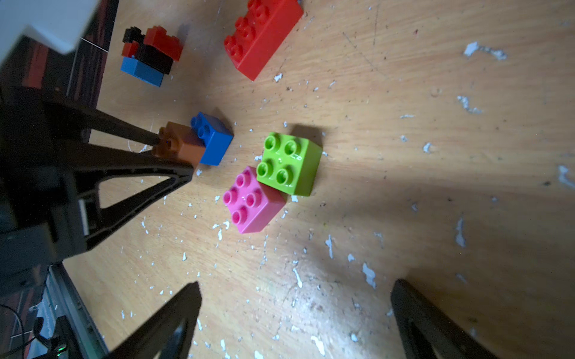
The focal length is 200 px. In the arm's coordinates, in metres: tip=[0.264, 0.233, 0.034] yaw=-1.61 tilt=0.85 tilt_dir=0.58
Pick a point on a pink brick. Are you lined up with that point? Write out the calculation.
Pink brick: pixel (254, 202)
Going straight down, the gripper lands at: (318, 278)
Gap right in the picture ≈ -0.030 m
Gap up in the picture ≈ 0.041 m
Picture right, in the arm's axes = (cos(yaw), sin(yaw)) = (cos(-1.61), sin(-1.61)) = (-0.039, -0.999)
Picture up, in the arm's axes = (-sin(yaw), cos(yaw)) = (0.999, -0.039)
Move = gap right · picture right + gap up · picture up = -0.030 · (-0.039, -0.999) + 0.041 · (0.999, -0.039) = (0.042, 0.028) m
Target = tip + move = (0.264, 0.233) + (0.042, 0.028) = (0.306, 0.261) m
Distance to move = √(0.042² + 0.028²) = 0.050 m
Lined up (within 0.02 m)? 0.050 ≥ 0.02, so no
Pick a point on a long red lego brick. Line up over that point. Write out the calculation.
Long red lego brick: pixel (270, 19)
Going straight down, the gripper lands at: (318, 278)
Gap right in the picture ≈ -0.026 m
Gap up in the picture ≈ 0.166 m
Picture right, in the arm's axes = (cos(yaw), sin(yaw)) = (cos(-1.61), sin(-1.61)) = (-0.039, -0.999)
Picture up, in the arm's axes = (-sin(yaw), cos(yaw)) = (0.999, -0.039)
Move = gap right · picture right + gap up · picture up = -0.026 · (-0.039, -0.999) + 0.166 · (0.999, -0.039) = (0.167, 0.019) m
Target = tip + move = (0.264, 0.233) + (0.167, 0.019) = (0.431, 0.252) m
Distance to move = √(0.167² + 0.019²) = 0.168 m
Already lined up (within 0.02 m)? 0.168 ≥ 0.02, so no
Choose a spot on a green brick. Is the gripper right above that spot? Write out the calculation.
Green brick: pixel (292, 155)
Going straight down, the gripper lands at: (318, 278)
Gap right in the picture ≈ -0.003 m
Gap up in the picture ≈ 0.065 m
Picture right, in the arm's axes = (cos(yaw), sin(yaw)) = (cos(-1.61), sin(-1.61)) = (-0.039, -0.999)
Picture up, in the arm's axes = (-sin(yaw), cos(yaw)) = (0.999, -0.039)
Move = gap right · picture right + gap up · picture up = -0.003 · (-0.039, -0.999) + 0.065 · (0.999, -0.039) = (0.065, 0.000) m
Target = tip + move = (0.264, 0.233) + (0.065, 0.000) = (0.329, 0.233) m
Distance to move = √(0.065² + 0.000²) = 0.065 m
Lined up (within 0.02 m)? 0.065 ≥ 0.02, so no
